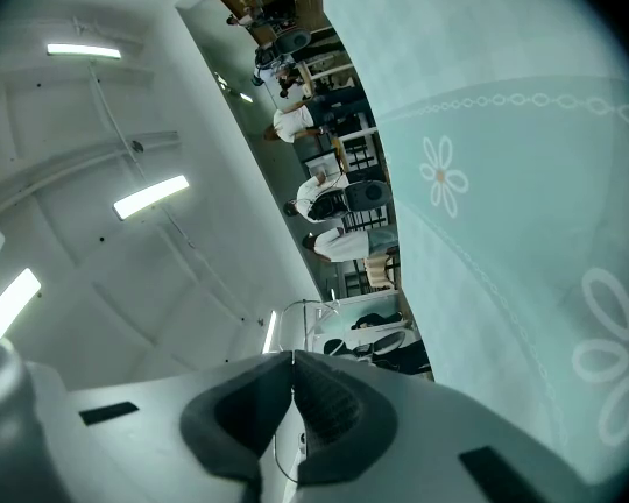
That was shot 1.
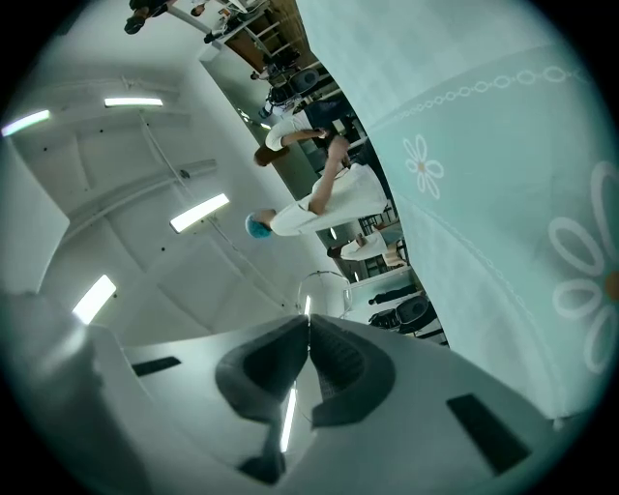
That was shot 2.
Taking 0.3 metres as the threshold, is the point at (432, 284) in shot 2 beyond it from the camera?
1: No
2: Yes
2
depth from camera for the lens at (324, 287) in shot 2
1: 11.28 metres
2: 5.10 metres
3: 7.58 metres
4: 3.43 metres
2
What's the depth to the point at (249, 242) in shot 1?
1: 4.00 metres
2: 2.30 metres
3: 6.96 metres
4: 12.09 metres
1
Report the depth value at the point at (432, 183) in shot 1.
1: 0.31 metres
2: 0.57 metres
1
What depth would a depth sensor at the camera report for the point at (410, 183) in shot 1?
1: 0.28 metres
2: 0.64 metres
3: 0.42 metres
3
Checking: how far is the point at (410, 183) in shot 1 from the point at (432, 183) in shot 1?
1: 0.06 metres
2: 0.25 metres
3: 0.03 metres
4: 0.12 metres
4
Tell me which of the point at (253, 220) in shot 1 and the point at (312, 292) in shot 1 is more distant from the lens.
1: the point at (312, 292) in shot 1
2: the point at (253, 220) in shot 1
1
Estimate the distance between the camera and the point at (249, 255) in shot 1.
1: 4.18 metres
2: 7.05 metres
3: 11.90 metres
1
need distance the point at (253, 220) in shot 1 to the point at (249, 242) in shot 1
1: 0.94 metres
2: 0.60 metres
2
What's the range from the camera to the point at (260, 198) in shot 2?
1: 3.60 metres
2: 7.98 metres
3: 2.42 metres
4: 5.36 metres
1
